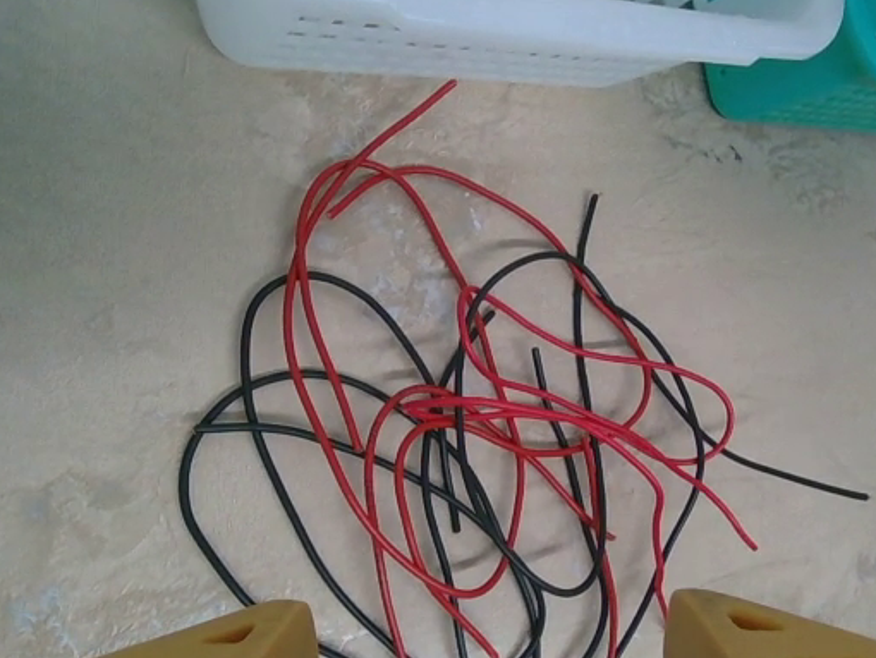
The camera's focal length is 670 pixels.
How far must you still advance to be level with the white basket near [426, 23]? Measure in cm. 12.9 centimeters
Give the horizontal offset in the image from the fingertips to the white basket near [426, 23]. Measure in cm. left: 1.6 centimeters
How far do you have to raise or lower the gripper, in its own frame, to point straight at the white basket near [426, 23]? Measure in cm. up: 7.9 centimeters
